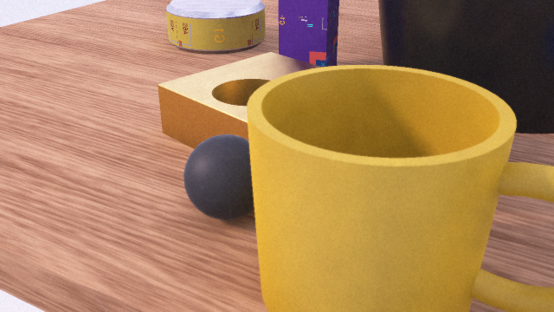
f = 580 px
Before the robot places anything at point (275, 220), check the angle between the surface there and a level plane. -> 87°.
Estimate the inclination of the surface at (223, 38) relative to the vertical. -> 0°.
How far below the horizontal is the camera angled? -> 27°.
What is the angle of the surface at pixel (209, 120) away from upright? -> 0°.
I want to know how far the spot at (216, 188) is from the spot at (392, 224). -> 0.097 m.
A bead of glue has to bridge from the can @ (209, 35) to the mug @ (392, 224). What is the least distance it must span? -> 0.262 m.
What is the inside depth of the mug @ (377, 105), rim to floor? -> 0.069 m.
